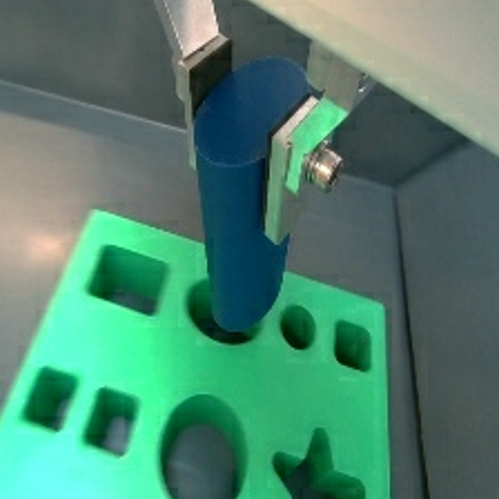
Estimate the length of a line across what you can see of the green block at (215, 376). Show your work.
Physical size ≈ 23.6 cm
Edges: (18, 376), (386, 376)
Size in pixels = 386 - 18 = 368 px
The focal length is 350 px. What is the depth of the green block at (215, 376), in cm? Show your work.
Distance = focal length * physical size / size in pixels = 350 * 23.6 / 368 = 22.4 cm
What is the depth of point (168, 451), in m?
0.240
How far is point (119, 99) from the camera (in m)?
0.384
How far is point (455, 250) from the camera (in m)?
0.298
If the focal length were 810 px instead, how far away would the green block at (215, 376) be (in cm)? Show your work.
Distance = focal length * physical size / size in pixels = 810 * 23.6 / 368 = 51.9 cm
